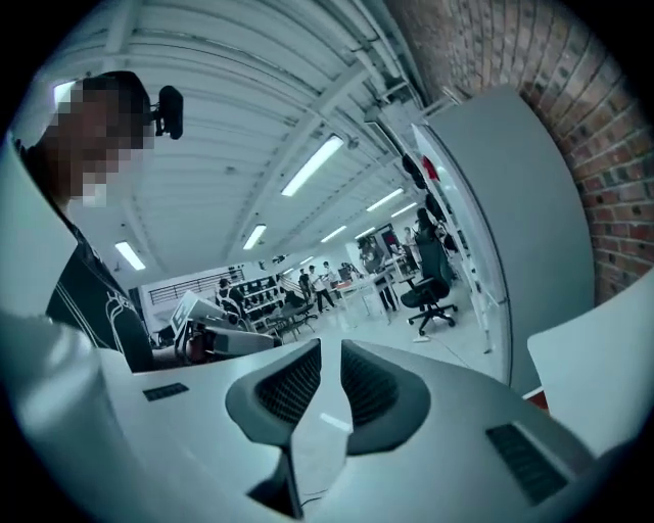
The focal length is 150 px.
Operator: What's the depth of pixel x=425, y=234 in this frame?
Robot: Depth: 68.8 inches.
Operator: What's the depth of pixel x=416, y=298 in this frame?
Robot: Depth: 66.0 inches.
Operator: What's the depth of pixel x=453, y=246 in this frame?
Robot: Depth: 63.2 inches.
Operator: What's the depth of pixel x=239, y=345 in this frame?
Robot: Depth: 6.1 inches.
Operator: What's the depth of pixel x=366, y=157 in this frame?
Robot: Depth: 107.0 inches.
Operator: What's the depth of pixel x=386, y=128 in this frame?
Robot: Depth: 69.6 inches.
